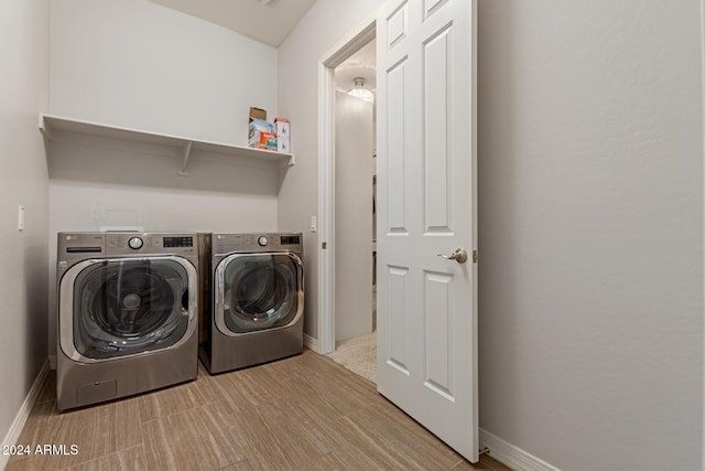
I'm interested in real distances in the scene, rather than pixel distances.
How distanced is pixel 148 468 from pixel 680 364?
6.00 ft

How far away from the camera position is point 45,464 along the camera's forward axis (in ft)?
4.09

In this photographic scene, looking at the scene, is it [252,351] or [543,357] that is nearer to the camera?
[543,357]

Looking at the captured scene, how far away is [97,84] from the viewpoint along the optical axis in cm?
225

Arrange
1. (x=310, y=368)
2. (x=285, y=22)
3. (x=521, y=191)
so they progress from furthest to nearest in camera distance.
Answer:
(x=285, y=22) → (x=310, y=368) → (x=521, y=191)

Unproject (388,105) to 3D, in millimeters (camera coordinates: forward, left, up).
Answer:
(1714, -194, 705)

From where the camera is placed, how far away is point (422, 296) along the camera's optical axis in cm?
149

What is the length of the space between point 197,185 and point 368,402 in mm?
2115

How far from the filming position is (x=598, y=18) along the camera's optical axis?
1.02 metres

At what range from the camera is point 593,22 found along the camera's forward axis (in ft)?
3.40

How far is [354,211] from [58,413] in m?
2.20

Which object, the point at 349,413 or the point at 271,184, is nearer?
the point at 349,413

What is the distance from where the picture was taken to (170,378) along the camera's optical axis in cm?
188

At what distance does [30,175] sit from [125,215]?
0.73 metres

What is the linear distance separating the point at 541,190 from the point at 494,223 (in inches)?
8.6

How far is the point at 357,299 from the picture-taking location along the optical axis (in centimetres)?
280

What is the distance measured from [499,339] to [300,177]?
194 centimetres

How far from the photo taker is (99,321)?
5.57 ft

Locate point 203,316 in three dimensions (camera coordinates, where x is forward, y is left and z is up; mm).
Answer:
(2420, 1144, -616)

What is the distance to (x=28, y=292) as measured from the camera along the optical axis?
1.64m

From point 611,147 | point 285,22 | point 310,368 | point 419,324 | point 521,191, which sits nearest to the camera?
point 611,147

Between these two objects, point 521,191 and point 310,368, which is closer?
point 521,191

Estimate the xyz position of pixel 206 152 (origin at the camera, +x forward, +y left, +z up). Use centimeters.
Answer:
(264, 122, 69)
